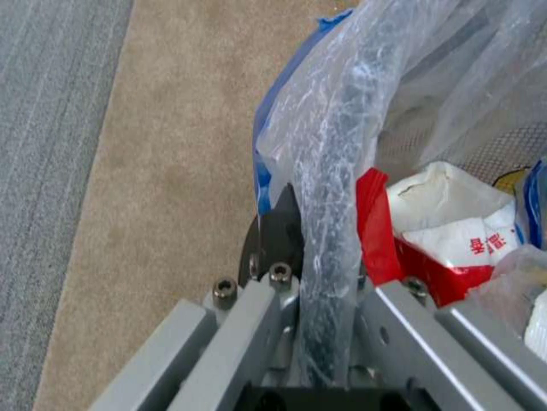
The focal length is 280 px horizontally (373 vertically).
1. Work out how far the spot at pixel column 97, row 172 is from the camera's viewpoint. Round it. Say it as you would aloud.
fifty-two centimetres
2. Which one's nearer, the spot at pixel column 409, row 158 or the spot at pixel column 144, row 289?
the spot at pixel column 409, row 158
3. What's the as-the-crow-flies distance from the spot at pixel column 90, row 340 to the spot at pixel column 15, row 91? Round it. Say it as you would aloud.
forty-nine centimetres
